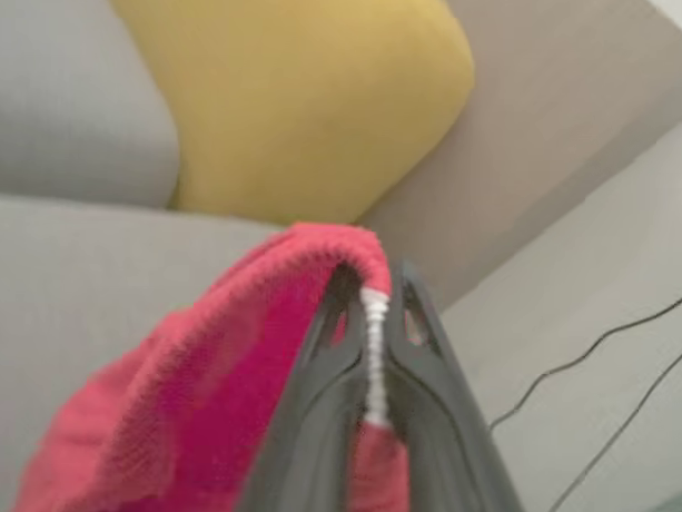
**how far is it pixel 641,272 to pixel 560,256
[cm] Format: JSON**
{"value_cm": 14.6}

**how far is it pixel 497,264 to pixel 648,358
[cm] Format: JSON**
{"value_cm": 31.2}

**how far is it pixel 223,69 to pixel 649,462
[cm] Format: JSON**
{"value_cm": 94.6}

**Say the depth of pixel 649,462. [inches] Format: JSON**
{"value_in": 36.3}

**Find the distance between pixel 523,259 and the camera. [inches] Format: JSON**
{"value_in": 42.2}

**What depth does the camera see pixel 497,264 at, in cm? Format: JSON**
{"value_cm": 105.1}

